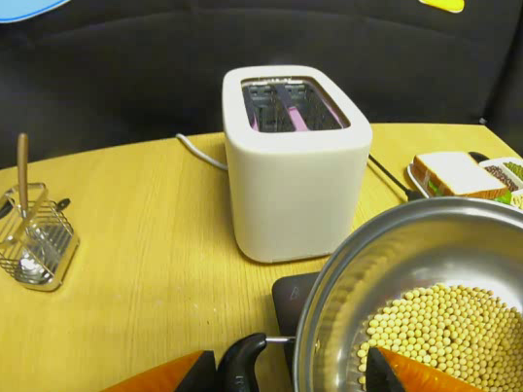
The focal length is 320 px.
Operator: If I drew a straight line from the black induction cooktop at (290, 296) to the steel pot at (447, 257), how long would it be? Answer in mm. Tell me briefly.
Robot: My estimate is 130 millimetres.
Operator: What's the white toaster's width? Answer in mm. Tell me briefly.
Robot: 113 millimetres
Operator: So how far away from us is the black induction cooktop in this picture? Answer in mm. Tell me briefly.
Robot: 243 millimetres, roughly.
